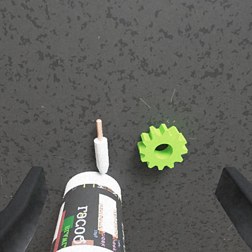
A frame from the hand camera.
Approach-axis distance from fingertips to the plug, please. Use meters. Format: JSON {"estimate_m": 0.067}
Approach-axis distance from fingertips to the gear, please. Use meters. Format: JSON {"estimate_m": 0.071}
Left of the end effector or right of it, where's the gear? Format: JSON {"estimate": "right"}
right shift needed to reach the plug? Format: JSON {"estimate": false}
